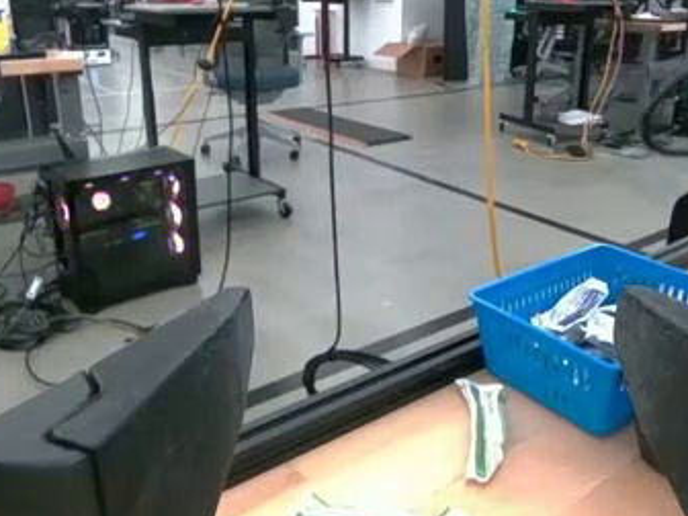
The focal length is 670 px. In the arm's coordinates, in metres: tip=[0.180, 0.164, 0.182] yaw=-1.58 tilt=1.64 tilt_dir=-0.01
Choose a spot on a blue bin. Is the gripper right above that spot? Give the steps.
Blue bin: at (598, 328)
Where the gripper would land: below the image
Gap right in the image ≈ 0.137 m
Gap up in the image ≈ 0.285 m
Image right, in the arm's axes = (cos(yaw), sin(yaw)) = (cos(-1.58), sin(-1.58)) = (-0.009, -1.000)
Image up, in the arm's axes = (-sin(yaw), cos(yaw)) = (1.000, -0.009)
Move = gap right × image right + gap up × image up = 0.137 × (-0.009, -1.000) + 0.285 × (1.000, -0.009) = (0.284, -0.140) m
Goal = tip + move = (0.180, 0.164) + (0.284, -0.140) = (0.464, 0.024) m
Length of the move = √(0.284² + (-0.140)²) = 0.317 m
Lined up (within 0.02 m)? 0.317 ≥ 0.02, so no
